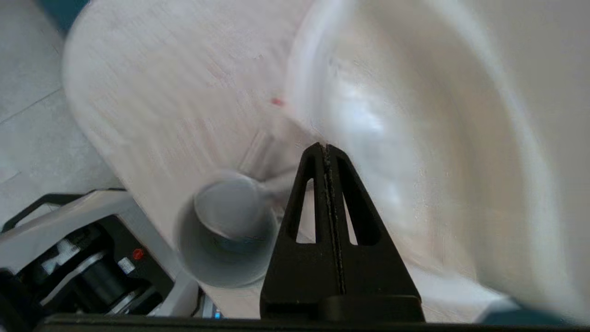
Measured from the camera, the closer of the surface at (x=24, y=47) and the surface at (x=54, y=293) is the surface at (x=54, y=293).
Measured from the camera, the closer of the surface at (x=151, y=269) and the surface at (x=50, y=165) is the surface at (x=151, y=269).
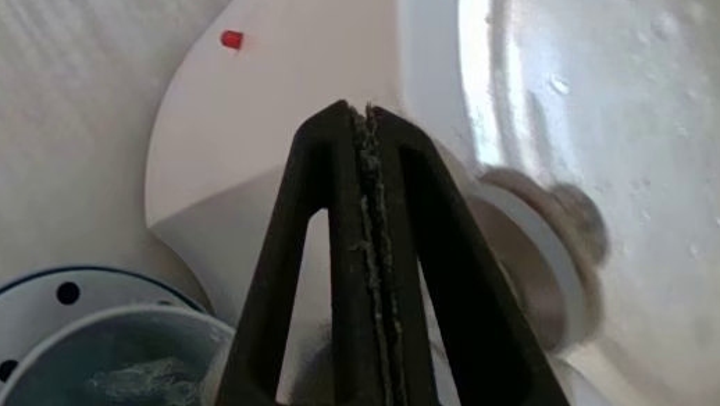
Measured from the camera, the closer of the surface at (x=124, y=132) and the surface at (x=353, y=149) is the surface at (x=353, y=149).
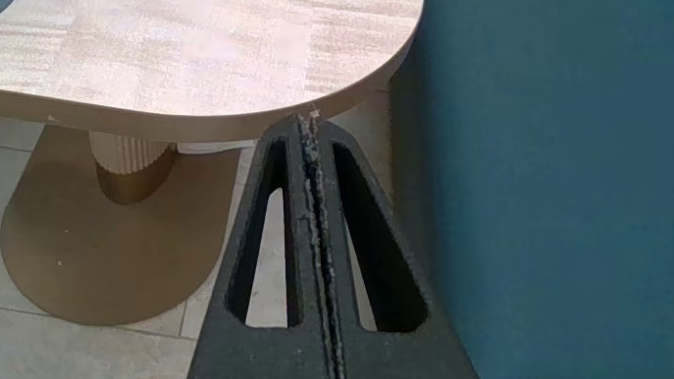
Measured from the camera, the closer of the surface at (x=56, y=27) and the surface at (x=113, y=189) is the surface at (x=56, y=27).
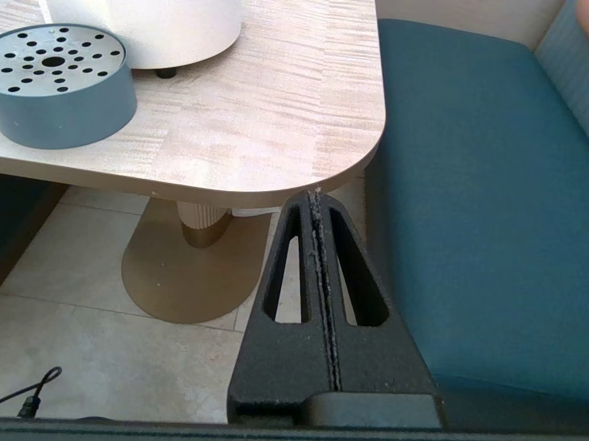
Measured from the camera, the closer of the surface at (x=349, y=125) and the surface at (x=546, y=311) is the surface at (x=349, y=125).
